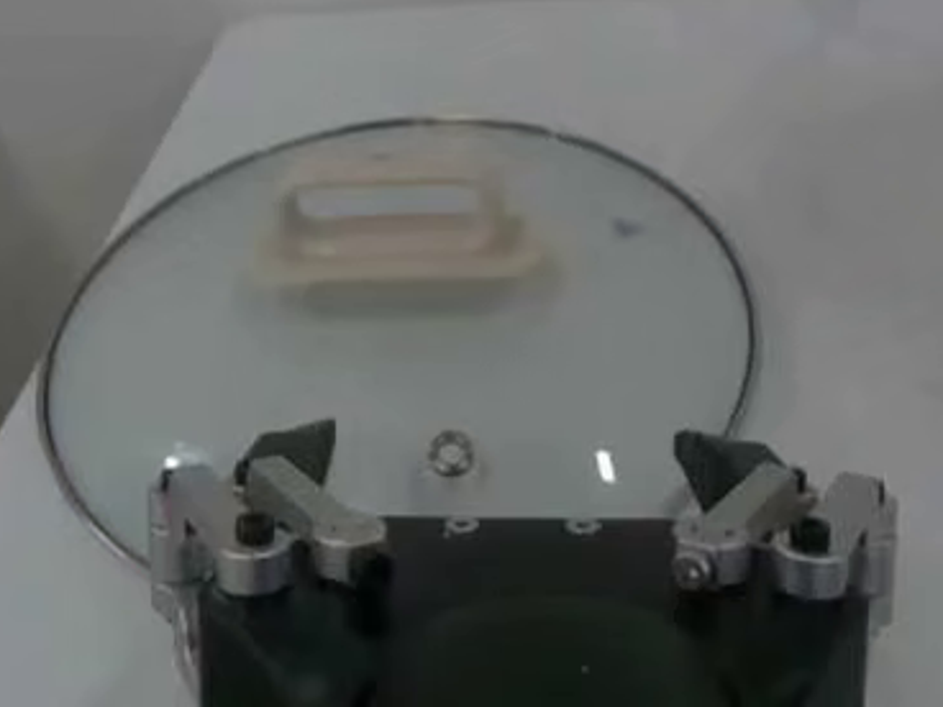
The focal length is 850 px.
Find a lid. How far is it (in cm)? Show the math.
Position in the image: (454, 285)
Endpoints: (46, 359), (746, 299)
Size in the image = sqrt((746 - 46)^2 + (359 - 299)^2) = 703 px
Real size: about 27.8 cm
Depth = focal length * real size / size in the image = 850 * 27.8 / 703 = 33.6 cm
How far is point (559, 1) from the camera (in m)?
0.591
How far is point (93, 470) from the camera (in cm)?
28.9
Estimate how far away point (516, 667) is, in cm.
12.1
